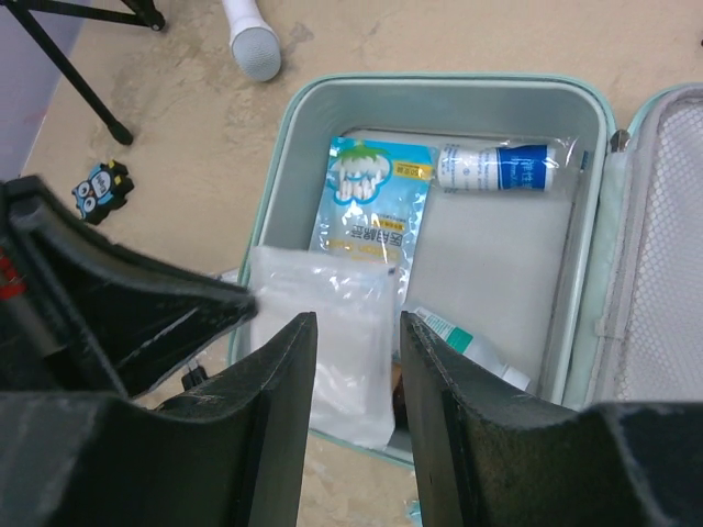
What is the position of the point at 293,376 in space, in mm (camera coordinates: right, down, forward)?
(-15, 24, 100)

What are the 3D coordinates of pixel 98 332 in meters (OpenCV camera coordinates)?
(-0.114, 0.027, 0.186)

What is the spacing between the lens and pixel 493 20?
37.5 centimetres

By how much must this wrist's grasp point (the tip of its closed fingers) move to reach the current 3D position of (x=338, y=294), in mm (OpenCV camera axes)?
(-10, -5, 81)

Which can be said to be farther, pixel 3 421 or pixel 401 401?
pixel 401 401

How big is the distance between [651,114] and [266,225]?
25.2 cm

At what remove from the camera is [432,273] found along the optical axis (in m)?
0.351

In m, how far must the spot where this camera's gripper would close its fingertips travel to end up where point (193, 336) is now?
0.114

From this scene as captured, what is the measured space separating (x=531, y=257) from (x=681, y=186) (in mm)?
109

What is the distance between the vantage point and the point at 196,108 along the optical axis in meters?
0.478

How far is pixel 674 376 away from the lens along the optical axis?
221 millimetres

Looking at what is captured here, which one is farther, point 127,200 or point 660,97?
point 127,200

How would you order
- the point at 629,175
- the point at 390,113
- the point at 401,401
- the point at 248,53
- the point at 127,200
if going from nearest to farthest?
1. the point at 629,175
2. the point at 401,401
3. the point at 390,113
4. the point at 248,53
5. the point at 127,200

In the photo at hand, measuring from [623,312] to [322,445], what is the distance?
0.254 m

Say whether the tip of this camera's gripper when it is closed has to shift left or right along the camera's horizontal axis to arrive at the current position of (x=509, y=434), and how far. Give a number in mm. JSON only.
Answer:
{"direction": "right", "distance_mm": 17}

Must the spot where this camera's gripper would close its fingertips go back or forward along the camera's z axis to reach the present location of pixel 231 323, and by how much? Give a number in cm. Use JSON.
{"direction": "forward", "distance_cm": 8.6}

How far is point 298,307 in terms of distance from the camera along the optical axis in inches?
9.43

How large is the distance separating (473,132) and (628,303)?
18.3cm

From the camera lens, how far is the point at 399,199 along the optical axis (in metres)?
0.353

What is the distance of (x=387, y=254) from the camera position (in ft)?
1.147

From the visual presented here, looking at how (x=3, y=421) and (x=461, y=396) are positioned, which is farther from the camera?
(x=461, y=396)

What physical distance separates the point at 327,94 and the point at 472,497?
32.2cm

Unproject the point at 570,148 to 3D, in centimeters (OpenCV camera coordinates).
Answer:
(14.7, -8.5, 29.9)

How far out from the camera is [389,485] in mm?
339

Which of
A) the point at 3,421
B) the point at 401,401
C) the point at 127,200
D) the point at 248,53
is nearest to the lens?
the point at 3,421

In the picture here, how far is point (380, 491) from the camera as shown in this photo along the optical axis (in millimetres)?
341

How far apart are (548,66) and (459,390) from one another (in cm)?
35.8
